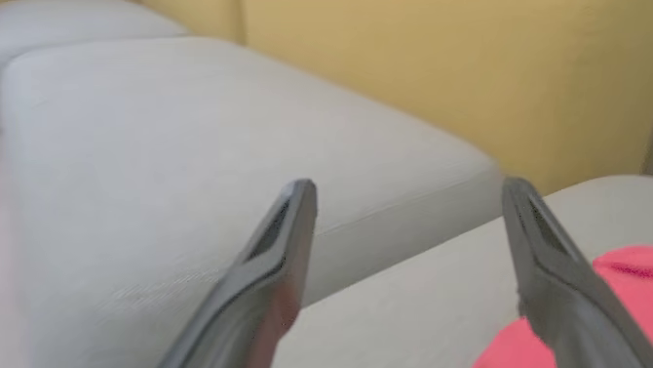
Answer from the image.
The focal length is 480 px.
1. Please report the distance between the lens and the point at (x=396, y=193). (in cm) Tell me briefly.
Close to 56.3 cm.
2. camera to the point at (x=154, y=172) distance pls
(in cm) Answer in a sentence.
Its depth is about 56.7 cm.
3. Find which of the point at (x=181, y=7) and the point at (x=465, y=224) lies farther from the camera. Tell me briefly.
The point at (x=181, y=7).
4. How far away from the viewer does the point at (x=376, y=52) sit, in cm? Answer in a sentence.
The camera is 92.6 cm from the point at (x=376, y=52).
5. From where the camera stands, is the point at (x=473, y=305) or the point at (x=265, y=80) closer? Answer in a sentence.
It looks like the point at (x=473, y=305) is nearer.
